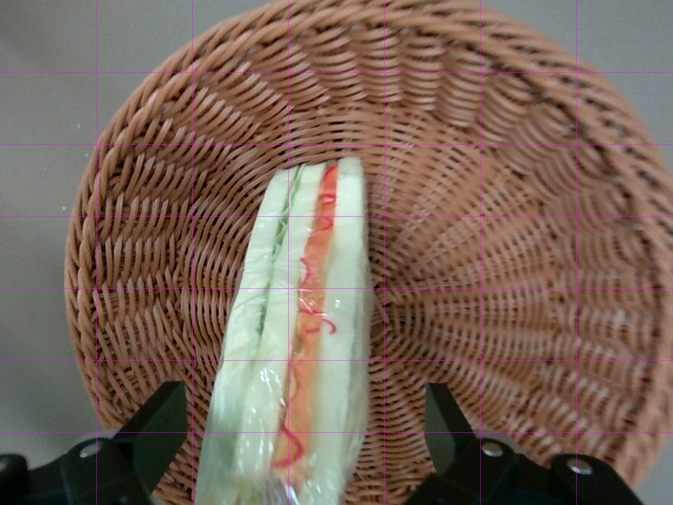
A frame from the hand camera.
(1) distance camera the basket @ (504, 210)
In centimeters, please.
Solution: 20.8 cm.
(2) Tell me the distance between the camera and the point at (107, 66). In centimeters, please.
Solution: 23.9 cm.
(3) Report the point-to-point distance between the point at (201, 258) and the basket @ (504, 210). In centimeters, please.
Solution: 17.0 cm.
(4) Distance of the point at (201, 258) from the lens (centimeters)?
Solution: 23.9 cm.
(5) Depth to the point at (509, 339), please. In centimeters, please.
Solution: 21.8 cm.
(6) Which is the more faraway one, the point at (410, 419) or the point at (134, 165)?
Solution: The point at (410, 419).
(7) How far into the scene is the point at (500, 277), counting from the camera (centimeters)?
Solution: 21.2 cm.
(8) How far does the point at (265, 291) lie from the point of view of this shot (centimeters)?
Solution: 16.1 cm.
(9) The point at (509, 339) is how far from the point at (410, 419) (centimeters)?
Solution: 7.4 cm.
